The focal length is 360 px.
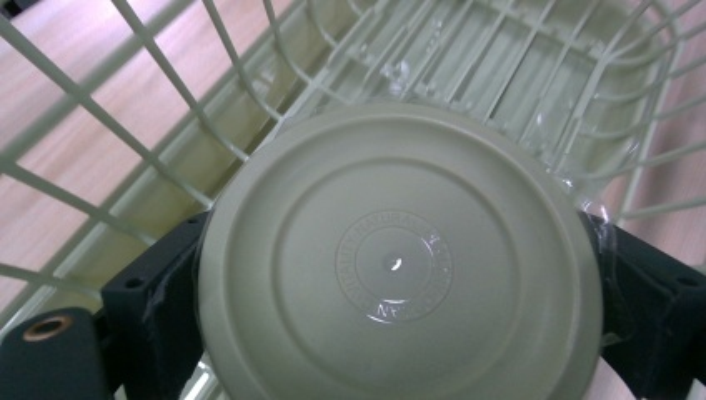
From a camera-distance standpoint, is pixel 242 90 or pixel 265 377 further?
pixel 242 90

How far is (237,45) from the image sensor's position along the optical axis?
244 millimetres

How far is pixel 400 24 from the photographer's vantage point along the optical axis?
0.236 m

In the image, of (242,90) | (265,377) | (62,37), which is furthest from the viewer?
(62,37)

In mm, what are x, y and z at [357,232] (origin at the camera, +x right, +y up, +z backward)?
(1, -7, -78)

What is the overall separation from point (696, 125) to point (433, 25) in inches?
8.19

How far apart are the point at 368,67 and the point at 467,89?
6.4 cm

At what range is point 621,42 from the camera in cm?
22.9

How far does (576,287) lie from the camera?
6.9cm

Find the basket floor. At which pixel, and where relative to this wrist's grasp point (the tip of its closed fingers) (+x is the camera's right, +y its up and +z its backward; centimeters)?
[502, 69], offset (8.7, 9.1, -12.1)

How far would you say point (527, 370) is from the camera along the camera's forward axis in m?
0.067

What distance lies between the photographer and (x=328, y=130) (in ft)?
0.263

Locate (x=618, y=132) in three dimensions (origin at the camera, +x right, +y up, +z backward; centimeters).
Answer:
(15.4, 3.8, -20.6)

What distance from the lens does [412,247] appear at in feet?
0.253

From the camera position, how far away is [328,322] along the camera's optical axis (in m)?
0.073

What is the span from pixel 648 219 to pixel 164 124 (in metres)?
0.316

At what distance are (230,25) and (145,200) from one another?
15.0 centimetres

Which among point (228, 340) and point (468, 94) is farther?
point (468, 94)
